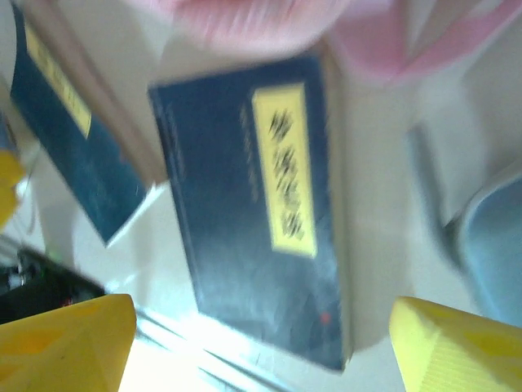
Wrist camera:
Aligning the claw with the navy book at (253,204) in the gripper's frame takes 0.6 centimetres left and 2.1 centimetres down.
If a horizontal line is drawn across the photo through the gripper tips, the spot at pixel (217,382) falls below it.
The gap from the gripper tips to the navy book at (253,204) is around 10.7 centimetres.
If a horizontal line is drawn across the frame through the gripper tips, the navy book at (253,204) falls above it.
